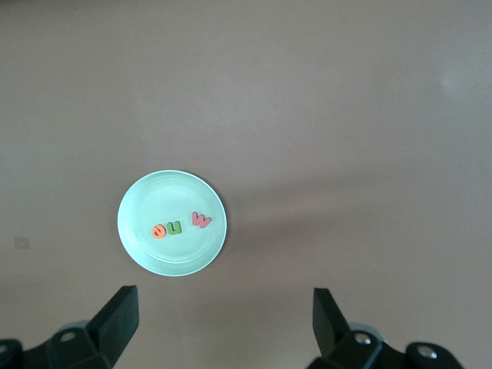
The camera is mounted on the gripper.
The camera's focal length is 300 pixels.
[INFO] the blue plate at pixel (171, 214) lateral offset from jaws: left by 12.8cm
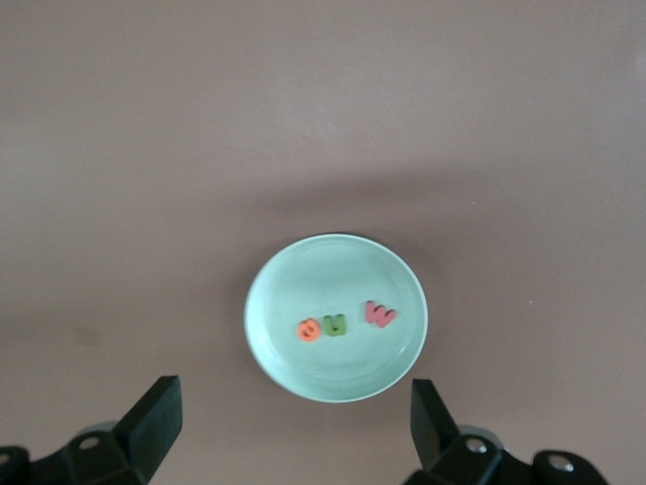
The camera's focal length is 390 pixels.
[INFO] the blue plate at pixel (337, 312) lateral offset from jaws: right by 2.7cm
